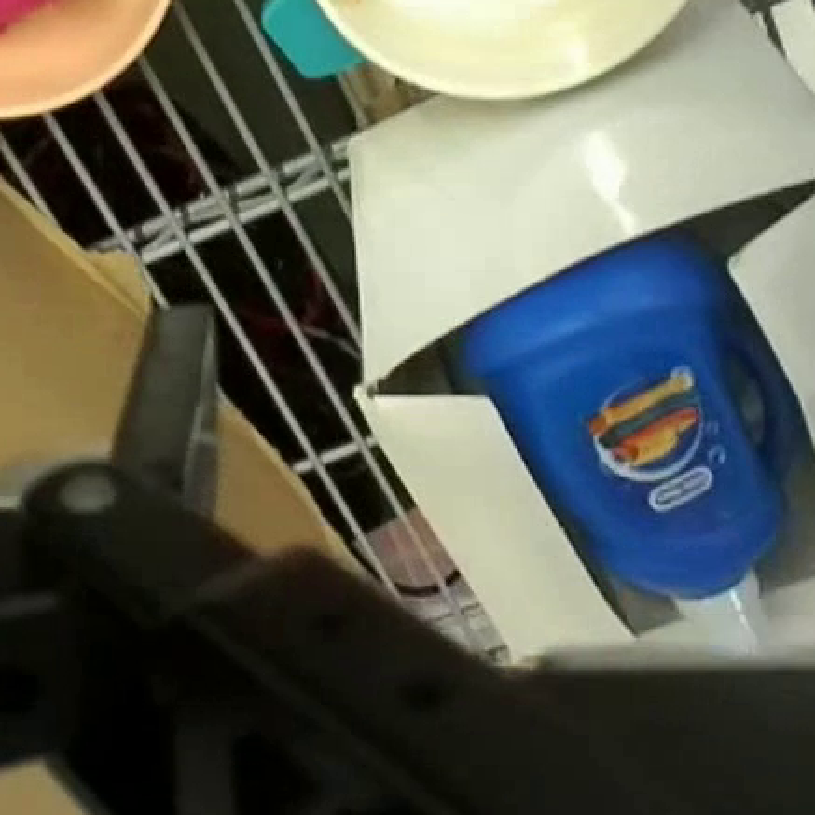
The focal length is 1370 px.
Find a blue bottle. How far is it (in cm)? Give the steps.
Position in the image: (620, 359)
Opposite edges: (564, 273), (746, 576)
Apparent size = sqrt((746 - 564)^2 + (576 - 273)^2) = 353 px
True size ≈ 9.6 cm
Distance = focal length * true size / apparent size = 1370 * 9.6 / 353 = 37.3 cm
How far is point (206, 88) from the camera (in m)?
0.48
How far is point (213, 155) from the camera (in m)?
0.49
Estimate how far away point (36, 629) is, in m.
0.11
